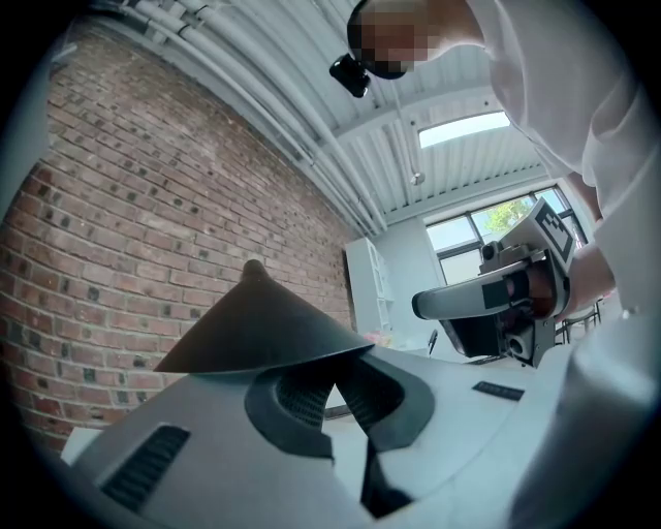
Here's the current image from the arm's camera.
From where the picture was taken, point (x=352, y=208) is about 84.9 inches away.
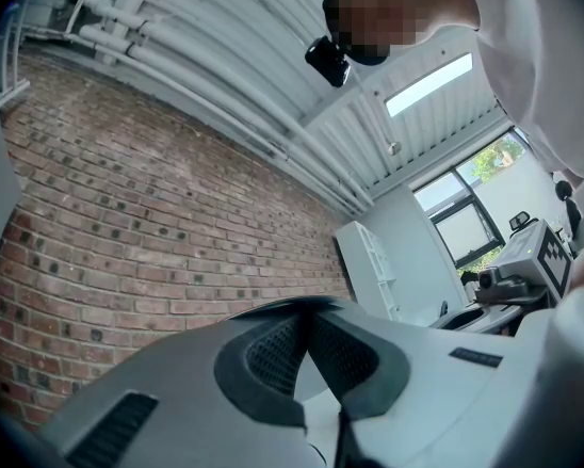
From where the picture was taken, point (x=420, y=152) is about 80.2 inches away.
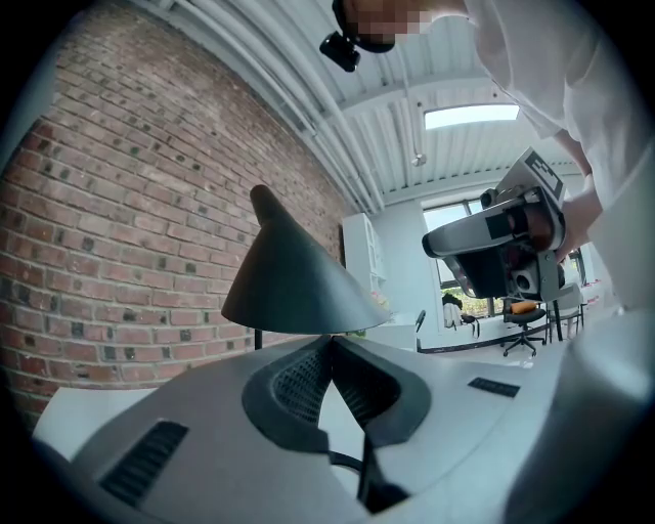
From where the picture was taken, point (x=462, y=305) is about 79.6 inches away.
